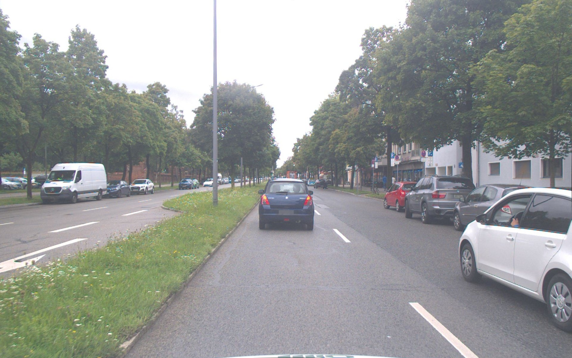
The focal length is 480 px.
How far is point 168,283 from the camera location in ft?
19.2

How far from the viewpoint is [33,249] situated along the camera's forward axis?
10.2 m

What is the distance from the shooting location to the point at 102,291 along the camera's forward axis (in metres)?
5.05

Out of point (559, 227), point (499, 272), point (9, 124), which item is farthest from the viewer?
point (9, 124)

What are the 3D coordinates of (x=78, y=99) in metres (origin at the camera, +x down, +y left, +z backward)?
(-4.90, 14.25, -32.27)

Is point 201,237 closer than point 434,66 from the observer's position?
Yes

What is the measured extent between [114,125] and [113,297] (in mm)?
44066

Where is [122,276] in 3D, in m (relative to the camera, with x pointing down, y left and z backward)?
(1.14, 1.99, -5.72)

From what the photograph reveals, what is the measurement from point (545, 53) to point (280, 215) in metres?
9.18

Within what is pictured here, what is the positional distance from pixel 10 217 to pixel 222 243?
13.9 metres

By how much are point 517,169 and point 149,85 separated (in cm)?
4415

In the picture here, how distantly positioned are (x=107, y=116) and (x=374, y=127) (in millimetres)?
25726

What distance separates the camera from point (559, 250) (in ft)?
17.1

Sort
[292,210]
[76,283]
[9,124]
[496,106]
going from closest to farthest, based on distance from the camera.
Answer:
[76,283] → [292,210] → [496,106] → [9,124]

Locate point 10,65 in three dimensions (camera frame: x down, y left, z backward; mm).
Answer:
(-5670, 15123, -26004)

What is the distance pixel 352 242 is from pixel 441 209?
661 cm

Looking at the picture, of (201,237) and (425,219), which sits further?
(425,219)

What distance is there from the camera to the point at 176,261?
23.7 feet

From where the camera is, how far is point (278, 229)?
47.2ft

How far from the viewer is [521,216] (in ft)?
21.8

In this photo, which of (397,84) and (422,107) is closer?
(422,107)

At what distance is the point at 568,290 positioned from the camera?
16.5ft

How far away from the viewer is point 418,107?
21555 millimetres
